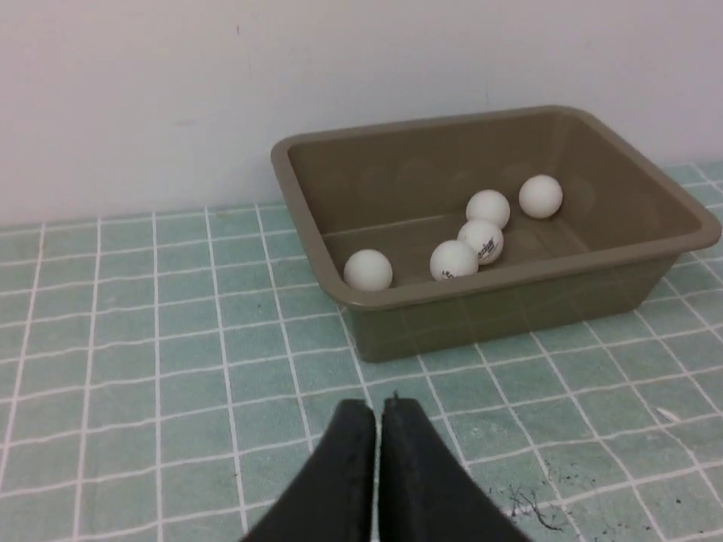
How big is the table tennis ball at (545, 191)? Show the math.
True size: about 3.9 cm
Endpoints: (525, 212), (556, 181)
Apparent size = sqrt((556 - 525)^2 + (212 - 181)^2) = 44 px
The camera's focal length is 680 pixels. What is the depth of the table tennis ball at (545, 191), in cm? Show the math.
Depth = focal length * true size / apparent size = 680 * 3.9 / 44 = 60.3 cm
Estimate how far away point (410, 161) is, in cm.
60.8
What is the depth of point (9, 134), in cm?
57.1
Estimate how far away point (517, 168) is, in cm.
64.4
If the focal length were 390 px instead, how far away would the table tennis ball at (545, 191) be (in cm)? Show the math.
Depth = focal length * true size / apparent size = 390 * 3.9 / 44 = 34.6 cm
